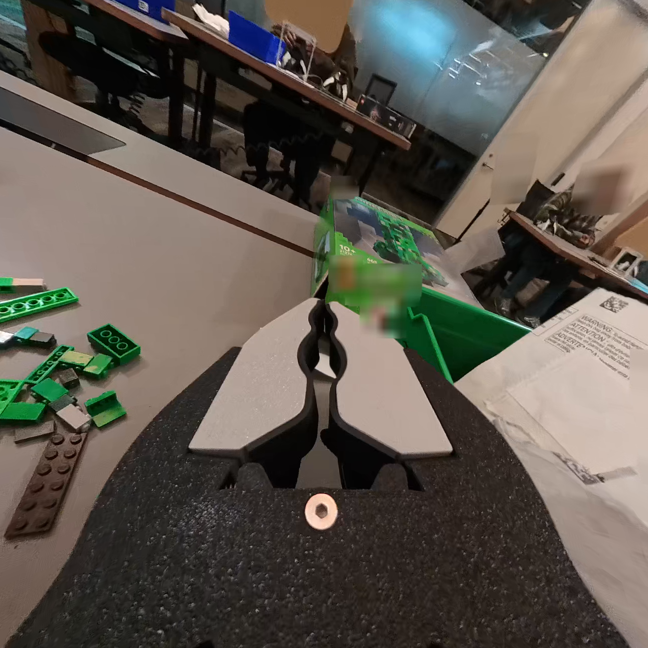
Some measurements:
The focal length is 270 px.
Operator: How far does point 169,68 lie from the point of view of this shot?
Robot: 70.3 inches
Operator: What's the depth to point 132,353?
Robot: 8.0 inches
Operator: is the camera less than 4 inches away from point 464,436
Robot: yes
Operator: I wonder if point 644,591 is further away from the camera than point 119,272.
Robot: no
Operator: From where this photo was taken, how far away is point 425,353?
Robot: 6.2 inches
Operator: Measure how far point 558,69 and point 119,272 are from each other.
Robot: 172.5 inches
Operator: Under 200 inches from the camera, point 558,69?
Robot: yes
